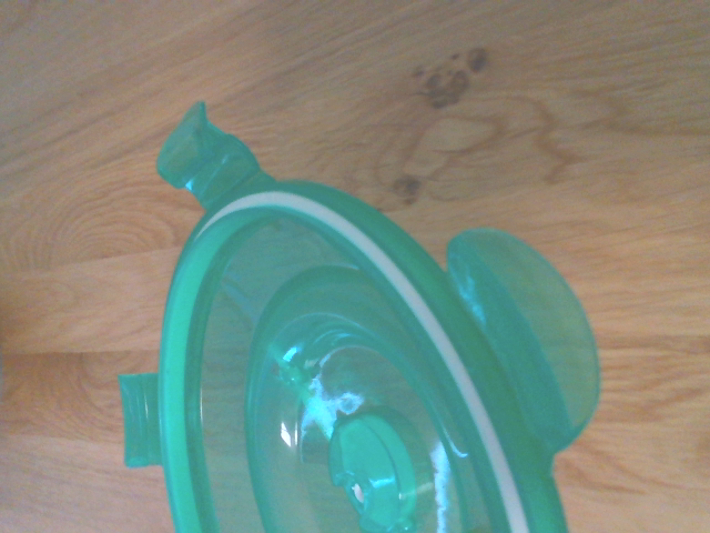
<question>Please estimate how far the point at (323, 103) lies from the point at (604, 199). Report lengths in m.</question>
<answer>0.12</answer>
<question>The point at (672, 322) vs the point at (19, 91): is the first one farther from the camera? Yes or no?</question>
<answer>No.</answer>
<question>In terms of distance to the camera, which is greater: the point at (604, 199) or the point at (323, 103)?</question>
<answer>point at (323, 103)</answer>
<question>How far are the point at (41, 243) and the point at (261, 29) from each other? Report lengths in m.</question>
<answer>0.21</answer>
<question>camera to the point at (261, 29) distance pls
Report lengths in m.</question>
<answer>0.29</answer>
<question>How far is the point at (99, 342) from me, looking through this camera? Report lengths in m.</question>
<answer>0.38</answer>
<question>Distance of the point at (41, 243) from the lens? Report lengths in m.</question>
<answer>0.41</answer>
